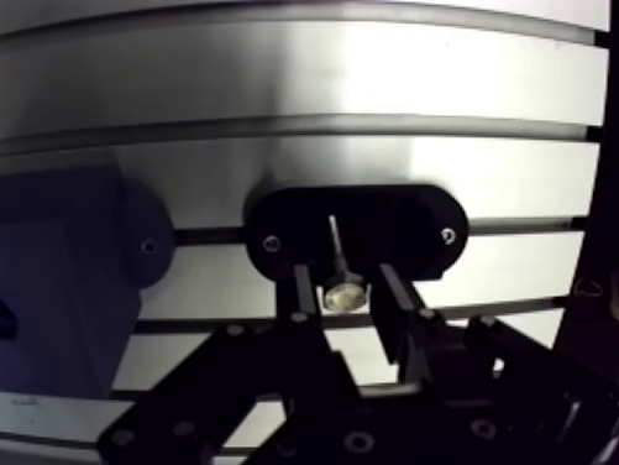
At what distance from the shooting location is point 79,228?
148 millimetres

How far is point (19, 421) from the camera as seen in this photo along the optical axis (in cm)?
25.4

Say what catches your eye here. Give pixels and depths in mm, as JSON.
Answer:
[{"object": "dark blue block", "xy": [16, 291], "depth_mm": 140}, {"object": "black oval holder", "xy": [413, 231], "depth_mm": 203}]

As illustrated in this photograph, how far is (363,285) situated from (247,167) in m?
0.072

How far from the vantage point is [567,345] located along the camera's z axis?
5.189 ft

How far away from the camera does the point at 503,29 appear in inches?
7.71

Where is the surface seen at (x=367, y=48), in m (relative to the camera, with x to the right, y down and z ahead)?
(0.026, -0.077, 0.188)

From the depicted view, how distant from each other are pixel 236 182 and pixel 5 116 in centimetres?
11.4

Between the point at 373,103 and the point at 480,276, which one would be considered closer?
the point at 373,103

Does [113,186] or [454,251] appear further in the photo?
[454,251]

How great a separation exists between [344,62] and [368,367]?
161mm

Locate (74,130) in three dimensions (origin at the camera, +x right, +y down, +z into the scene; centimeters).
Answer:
(-10.6, -4.7, 19.3)

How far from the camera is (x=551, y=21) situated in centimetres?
19.3

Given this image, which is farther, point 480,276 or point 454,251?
point 480,276

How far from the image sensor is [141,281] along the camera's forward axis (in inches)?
8.21

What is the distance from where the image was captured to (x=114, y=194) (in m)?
0.185

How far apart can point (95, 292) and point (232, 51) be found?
110 mm

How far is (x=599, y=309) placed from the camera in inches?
60.44
